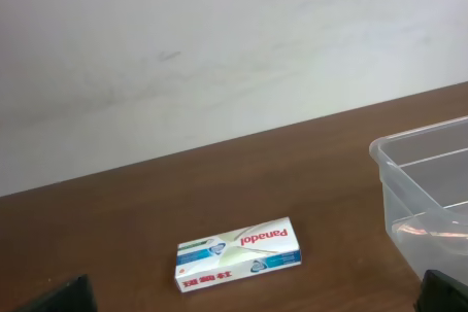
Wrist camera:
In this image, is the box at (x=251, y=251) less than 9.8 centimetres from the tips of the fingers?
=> No.
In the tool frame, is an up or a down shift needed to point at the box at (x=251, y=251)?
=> Down.
